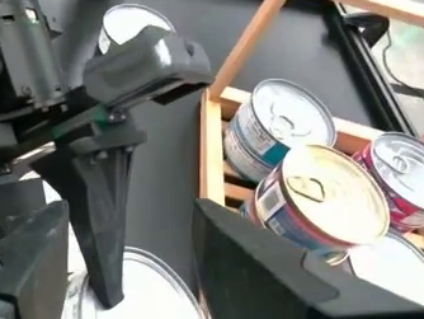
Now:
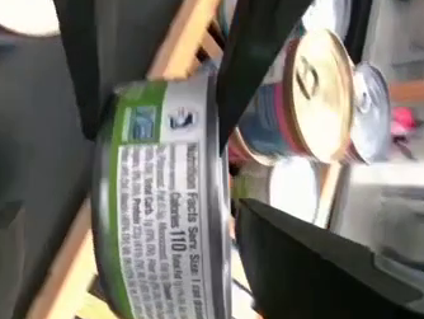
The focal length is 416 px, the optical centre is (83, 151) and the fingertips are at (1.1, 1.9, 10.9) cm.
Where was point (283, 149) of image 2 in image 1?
[330, 249]
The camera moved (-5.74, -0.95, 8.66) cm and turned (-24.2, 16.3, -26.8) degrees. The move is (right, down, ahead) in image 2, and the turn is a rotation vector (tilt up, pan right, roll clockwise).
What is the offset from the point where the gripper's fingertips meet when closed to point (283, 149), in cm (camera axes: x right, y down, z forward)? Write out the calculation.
Match in image 1: (330, 249)
Lens distortion: small
With the camera's turn undone = (330, 249) rotated by (24.2, -16.3, 26.8) degrees = (164, 136)
Disparity in x = 164 - 283 = -119 px
Pixels from centre = 164 - 83 = 81 px
Depth = (focal length * move right - pixels from centre * move ahead) / disparity = (416 * (-5.74) - 81 * 8.66) / (-119) = (-2387.84 - 701.46) / (-119) = -3089.3 / (-119) = 26.0 cm
Right of the camera = (x - centre x) * depth / focal length = (283 - 83) * 26.0 / 416 = 12.5 cm
Down from the camera = (y - centre y) * depth / focal length = (149 - 151) * 26.0 / 416 = -0.1 cm
From the fingertips = (right, down, depth) - fingertips = (12.5, -0.1, 26.0) - (1.1, 1.9, 10.9) = (11.4, -2.0, 15.1) cm
Is that point where the fingertips would close? no
